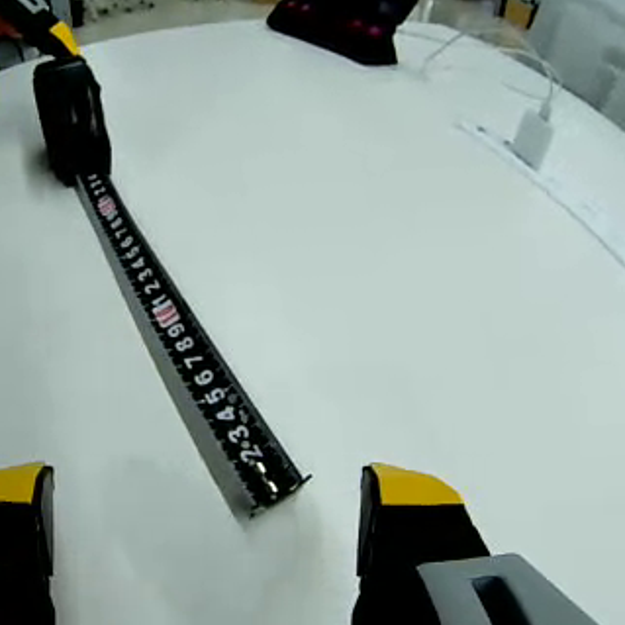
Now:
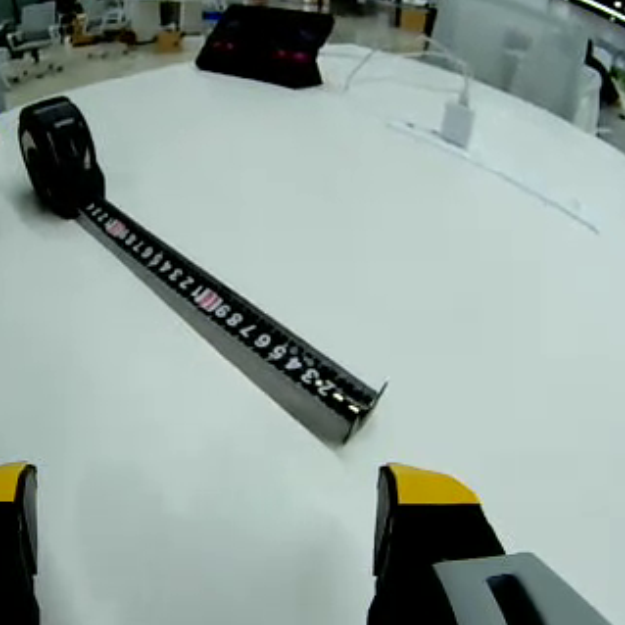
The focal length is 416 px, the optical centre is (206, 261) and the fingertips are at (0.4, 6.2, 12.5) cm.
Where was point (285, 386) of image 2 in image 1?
[209, 437]
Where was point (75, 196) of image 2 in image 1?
[76, 164]
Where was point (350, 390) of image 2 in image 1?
[276, 464]
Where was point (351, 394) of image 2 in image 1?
[275, 469]
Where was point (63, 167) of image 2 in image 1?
[68, 132]
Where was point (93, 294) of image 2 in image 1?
[62, 278]
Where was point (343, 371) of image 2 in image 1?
[275, 440]
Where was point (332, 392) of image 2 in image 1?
[255, 460]
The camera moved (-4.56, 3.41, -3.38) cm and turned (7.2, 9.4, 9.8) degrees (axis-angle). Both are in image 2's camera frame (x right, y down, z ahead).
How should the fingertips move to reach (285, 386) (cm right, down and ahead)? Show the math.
In image 1: (209, 437)
Lens distortion: small
Without the rotation = (209, 437) rotated by (-7.2, -9.4, -9.8) degrees = (175, 506)
Shift in y = 506 − 386 = 120 px
Pixels from centre = 506 − 261 = 245 px
Depth = (focal length × move down − pixels from centre × move ahead) / shift = (416 × 3.41 − 245 × (-3.38)) / 120 = (1418.56 − (-828.1)) / 120 = 2246.66 / 120 = 18.7 cm
Right of the camera ≈ 3.7 cm
Down from the camera ≈ 5.9 cm
Offset = (right, down, depth) − fingertips = (3.7, 5.9, 18.7) − (0.4, 6.2, 12.5) = (3.3, -0.3, 6.2) cm
If I closed now, would that point be between the fingertips? no
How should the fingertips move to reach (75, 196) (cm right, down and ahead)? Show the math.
In image 1: (76, 164)
Lens distortion: small
Without the rotation = (76, 164) rotated by (-7.2, -9.4, -9.8) degrees = (-12, 243)
Shift in x = -12 − 75 = -87 px
Pixels from centre = -12 − 206 = -218 px
Depth = (focal length × move right − pixels from centre × move ahead) / shift = (416 × (-4.56) − (-218) × (-3.38)) / (-87) = (-1896.96 − 736.84) / (-87) = -2633.8 / (-87) = 30.3 cm
Right of the camera ≈ -10.0 cm
Down from the camera ≈ -4.9 cm
Offset = (right, down, depth) − fingertips = (-10.0, -4.9, 30.3) − (0.4, 6.2, 12.5) = (-10.4, -11.1, 17.8) cm
If I closed now, would that point be between the fingertips? no
